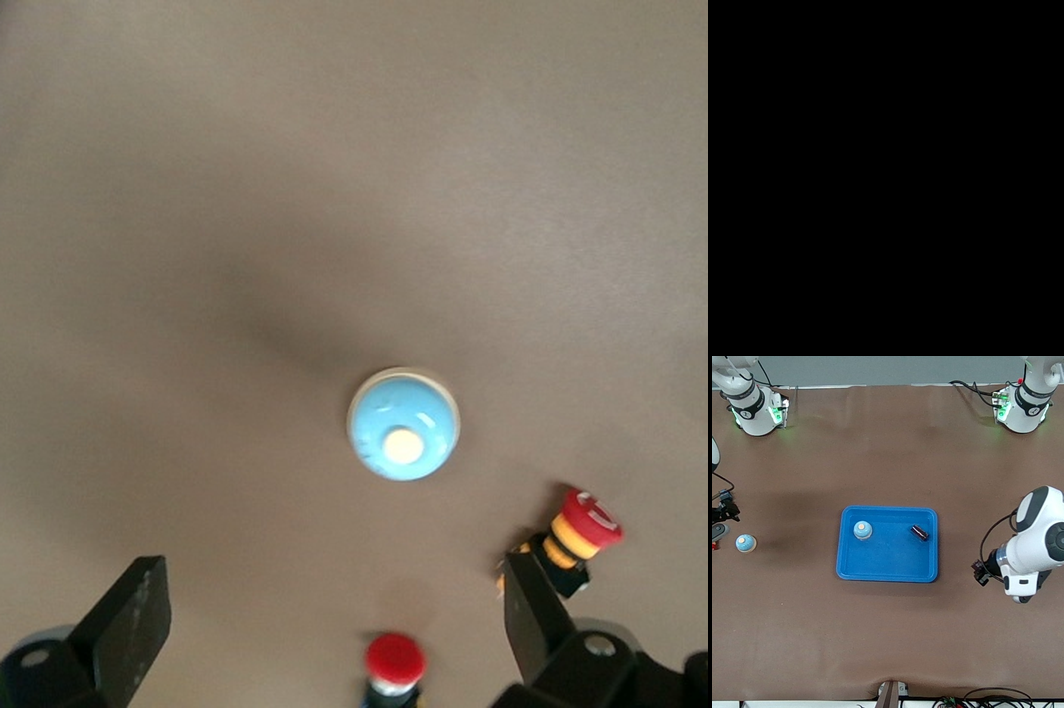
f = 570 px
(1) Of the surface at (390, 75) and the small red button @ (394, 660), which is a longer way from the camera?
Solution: Of the surface at (390, 75) and the small red button @ (394, 660), the one farther from the camera is the small red button @ (394, 660).
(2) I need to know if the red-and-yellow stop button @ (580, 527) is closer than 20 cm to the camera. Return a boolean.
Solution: false
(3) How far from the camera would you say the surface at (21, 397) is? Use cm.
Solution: The camera is separated from the surface at (21, 397) by 36.5 cm.
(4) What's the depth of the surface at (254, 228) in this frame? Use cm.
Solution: In camera coordinates, the surface at (254, 228) has a depth of 32.4 cm.
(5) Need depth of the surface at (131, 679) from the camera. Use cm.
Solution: The range from the camera to the surface at (131, 679) is 12.8 cm.
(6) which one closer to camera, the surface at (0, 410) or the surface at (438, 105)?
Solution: Measured from the camera, the closer of the surface at (0, 410) and the surface at (438, 105) is the surface at (438, 105).
